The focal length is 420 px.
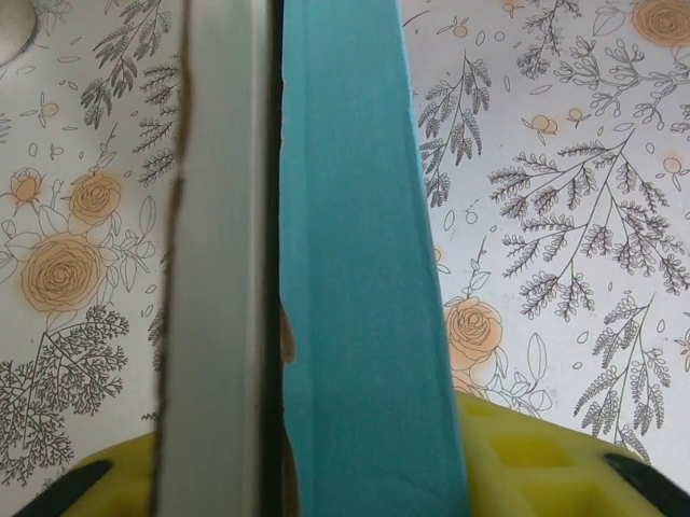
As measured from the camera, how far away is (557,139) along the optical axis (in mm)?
221

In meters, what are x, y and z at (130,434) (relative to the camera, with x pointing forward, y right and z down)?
(0.182, -0.095, 0.077)

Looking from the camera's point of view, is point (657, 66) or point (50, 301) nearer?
point (50, 301)

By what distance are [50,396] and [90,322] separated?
0.04 meters

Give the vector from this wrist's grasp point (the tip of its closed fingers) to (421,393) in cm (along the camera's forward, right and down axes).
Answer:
(-3.2, 0.9, -1.4)

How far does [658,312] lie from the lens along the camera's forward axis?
7.61 inches

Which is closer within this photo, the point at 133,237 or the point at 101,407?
the point at 101,407

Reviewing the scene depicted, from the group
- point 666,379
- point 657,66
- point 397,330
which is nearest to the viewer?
point 397,330

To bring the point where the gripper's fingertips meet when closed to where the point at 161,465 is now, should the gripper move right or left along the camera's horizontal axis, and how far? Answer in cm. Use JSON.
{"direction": "left", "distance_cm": 3.2}

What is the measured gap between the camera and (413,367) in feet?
0.21

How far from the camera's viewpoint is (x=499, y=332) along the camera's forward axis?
0.19 m

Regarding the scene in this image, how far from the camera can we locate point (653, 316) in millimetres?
193

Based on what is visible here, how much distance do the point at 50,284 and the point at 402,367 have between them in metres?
0.21

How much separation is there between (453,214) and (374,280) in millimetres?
154

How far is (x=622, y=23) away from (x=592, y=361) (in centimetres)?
20.0

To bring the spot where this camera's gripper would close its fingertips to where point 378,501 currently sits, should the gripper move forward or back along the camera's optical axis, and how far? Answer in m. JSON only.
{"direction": "back", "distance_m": 0.035}

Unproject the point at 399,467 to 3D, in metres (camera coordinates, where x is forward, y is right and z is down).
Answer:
(0.059, 0.007, 0.030)

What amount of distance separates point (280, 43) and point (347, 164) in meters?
0.03

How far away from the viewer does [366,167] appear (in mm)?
71

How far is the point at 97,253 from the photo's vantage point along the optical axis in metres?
0.21

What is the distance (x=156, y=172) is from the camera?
8.66 inches

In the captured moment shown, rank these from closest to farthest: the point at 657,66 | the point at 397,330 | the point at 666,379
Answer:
the point at 397,330 → the point at 666,379 → the point at 657,66

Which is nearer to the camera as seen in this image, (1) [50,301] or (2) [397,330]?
(2) [397,330]

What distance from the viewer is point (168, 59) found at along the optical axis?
0.24 m

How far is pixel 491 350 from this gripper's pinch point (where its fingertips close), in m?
0.12

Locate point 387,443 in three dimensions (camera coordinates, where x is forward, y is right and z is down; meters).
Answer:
(0.060, 0.006, 0.026)

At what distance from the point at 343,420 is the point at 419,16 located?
0.26m
